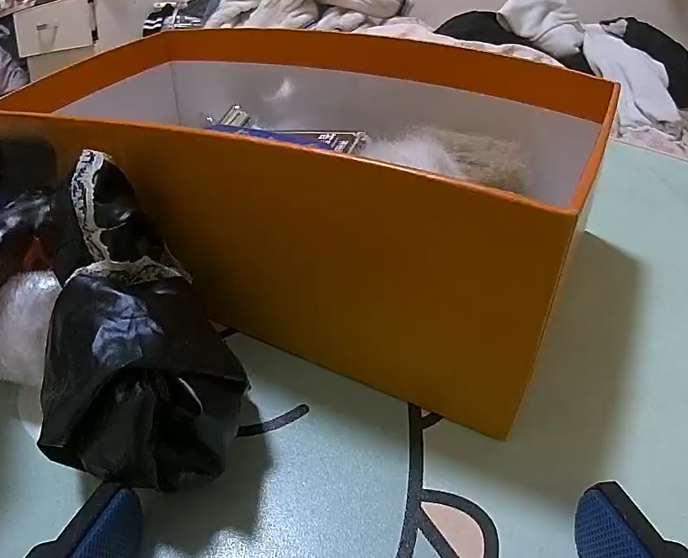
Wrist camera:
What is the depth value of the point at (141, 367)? The photo places the point at (141, 367) at a depth of 9.5 cm.
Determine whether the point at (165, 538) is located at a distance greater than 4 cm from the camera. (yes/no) Yes.
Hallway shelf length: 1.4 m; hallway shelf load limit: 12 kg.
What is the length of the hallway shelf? 1.4 m
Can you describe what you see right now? An open orange box with fluffy items and small packages inside sits on a pale green surface with black line drawings, beside a shiny black item with lacy trim, with a pile of clothes or fabric behind.
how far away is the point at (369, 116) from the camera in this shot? In camera coordinates, the point at (369, 116) has a depth of 22.8 cm.
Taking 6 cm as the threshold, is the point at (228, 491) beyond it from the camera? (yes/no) Yes.
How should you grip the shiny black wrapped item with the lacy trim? Gently, without squeezing hard
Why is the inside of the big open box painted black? The inside of the box isn't black; it's white or pale grey.
